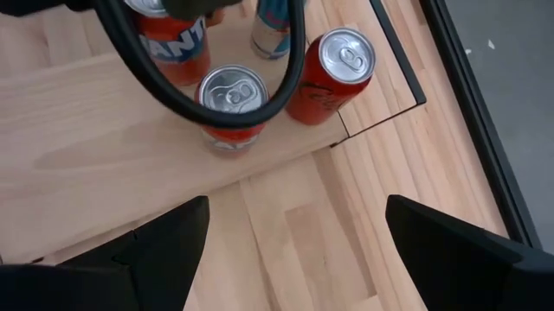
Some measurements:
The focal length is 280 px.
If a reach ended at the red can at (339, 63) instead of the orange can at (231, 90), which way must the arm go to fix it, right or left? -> left
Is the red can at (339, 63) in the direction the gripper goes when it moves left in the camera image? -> no
